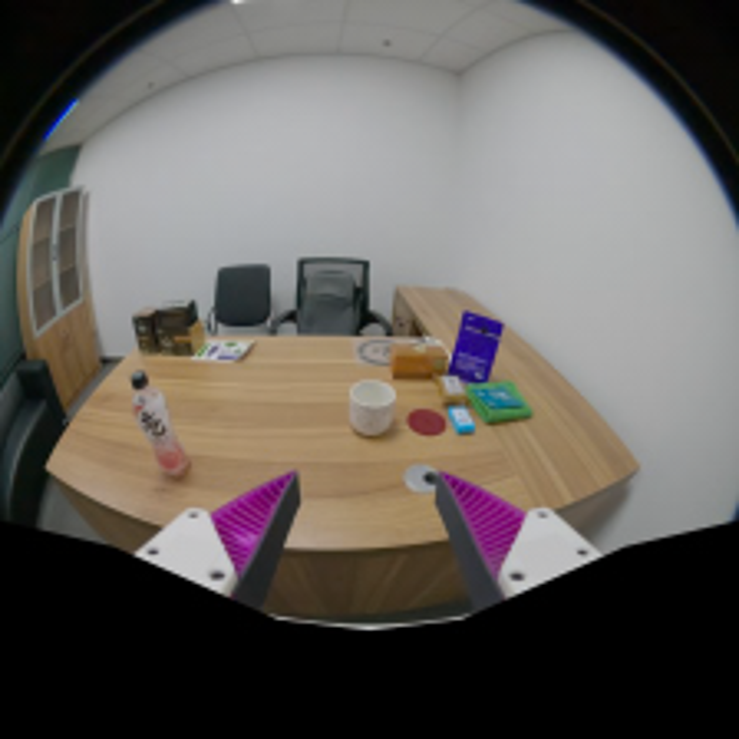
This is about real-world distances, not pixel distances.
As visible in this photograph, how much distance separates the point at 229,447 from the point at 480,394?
0.60 metres

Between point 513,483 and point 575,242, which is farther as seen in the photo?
point 575,242

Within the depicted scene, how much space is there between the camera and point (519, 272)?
117.5 centimetres

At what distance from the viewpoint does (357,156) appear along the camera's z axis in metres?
1.52

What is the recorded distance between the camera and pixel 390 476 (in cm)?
49.8

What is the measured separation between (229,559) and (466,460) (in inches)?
21.52

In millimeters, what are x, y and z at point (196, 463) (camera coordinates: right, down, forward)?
(-337, 184, 463)

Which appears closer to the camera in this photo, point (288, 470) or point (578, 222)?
point (288, 470)

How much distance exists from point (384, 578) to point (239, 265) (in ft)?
5.81

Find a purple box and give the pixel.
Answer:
(480,341)

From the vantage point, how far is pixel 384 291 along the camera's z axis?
2.02m

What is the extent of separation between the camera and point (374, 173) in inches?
62.87

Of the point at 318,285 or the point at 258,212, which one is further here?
the point at 258,212

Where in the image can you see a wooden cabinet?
[57, 291]

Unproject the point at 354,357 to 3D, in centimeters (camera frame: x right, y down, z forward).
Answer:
(-4.7, -3.2, 87.6)

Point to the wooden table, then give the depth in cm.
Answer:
[298,437], 56.5 cm

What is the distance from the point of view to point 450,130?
145.3 cm

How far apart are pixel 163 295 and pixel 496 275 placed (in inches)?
90.56

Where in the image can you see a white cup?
[374, 407]

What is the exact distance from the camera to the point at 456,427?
2.015 ft

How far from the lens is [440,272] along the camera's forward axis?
6.521 feet
